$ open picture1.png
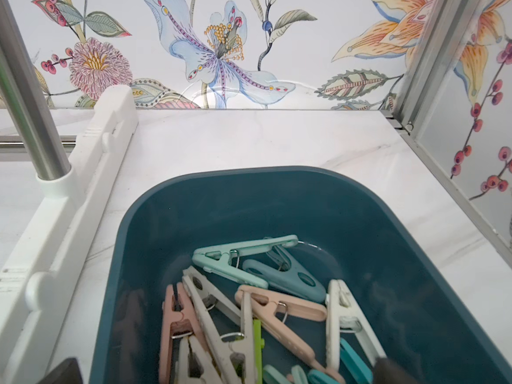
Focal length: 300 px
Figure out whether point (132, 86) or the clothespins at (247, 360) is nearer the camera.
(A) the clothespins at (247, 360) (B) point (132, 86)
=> A
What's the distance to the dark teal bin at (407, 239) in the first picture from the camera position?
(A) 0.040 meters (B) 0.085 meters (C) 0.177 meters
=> C
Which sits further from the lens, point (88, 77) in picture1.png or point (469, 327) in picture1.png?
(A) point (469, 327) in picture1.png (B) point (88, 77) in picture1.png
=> B
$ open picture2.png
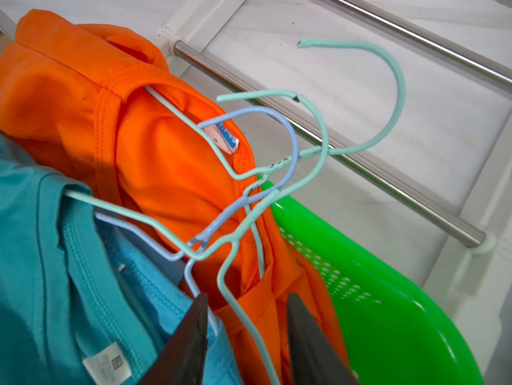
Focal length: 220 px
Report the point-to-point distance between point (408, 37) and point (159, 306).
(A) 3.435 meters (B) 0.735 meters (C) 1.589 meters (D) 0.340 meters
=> D
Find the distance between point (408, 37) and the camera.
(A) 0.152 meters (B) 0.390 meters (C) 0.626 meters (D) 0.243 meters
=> D
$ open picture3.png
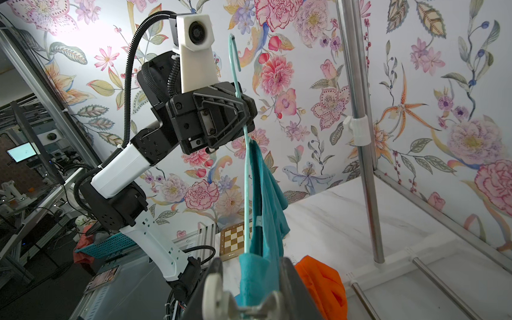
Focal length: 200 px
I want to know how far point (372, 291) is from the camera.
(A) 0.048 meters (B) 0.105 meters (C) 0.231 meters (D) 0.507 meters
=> D
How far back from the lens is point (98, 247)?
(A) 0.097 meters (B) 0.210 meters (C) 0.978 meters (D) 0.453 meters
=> C
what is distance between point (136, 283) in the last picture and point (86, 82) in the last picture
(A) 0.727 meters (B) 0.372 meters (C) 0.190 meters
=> A
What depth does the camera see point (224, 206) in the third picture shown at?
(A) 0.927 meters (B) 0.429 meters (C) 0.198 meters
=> A
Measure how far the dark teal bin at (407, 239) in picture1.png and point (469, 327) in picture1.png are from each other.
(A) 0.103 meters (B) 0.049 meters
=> B
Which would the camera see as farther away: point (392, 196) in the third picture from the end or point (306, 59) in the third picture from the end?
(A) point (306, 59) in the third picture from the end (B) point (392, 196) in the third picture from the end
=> A
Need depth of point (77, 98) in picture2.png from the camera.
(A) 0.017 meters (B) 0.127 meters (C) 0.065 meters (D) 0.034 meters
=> B
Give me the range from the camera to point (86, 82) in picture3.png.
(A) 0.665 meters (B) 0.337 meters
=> A
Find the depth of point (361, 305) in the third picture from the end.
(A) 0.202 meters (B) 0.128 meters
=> A
